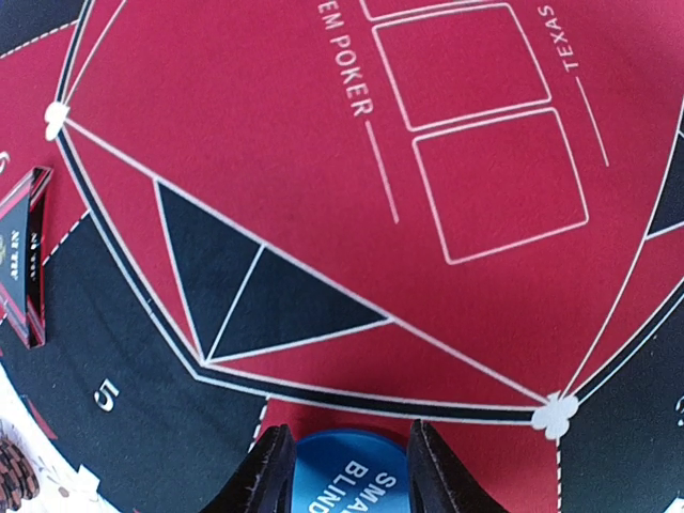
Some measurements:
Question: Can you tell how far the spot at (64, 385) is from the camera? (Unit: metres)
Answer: 0.111

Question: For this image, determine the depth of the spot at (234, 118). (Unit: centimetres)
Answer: 9.8

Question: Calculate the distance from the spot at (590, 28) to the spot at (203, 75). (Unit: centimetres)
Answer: 12.7

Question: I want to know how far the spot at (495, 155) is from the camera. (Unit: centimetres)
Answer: 9.2

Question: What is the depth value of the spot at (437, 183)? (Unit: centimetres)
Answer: 9.4

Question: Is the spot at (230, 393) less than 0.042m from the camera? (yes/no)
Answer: No

